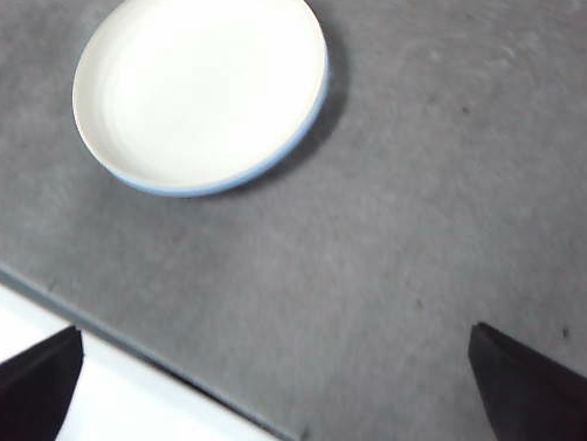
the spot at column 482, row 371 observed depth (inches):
4.6
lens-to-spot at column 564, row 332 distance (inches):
12.3
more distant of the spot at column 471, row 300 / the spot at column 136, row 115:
spot at column 136, row 115
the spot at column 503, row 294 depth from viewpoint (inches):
12.8
